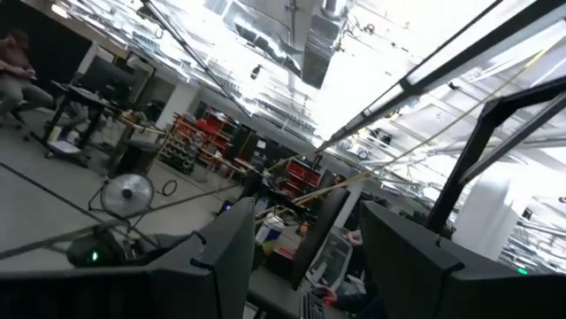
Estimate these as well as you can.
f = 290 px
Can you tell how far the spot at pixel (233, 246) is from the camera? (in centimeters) 7.3
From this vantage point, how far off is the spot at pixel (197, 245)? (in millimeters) 70
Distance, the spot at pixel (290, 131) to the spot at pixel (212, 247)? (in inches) 194.8
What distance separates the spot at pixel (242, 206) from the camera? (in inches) 3.8
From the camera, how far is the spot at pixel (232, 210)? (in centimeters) 9.4
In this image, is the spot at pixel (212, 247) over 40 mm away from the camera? yes
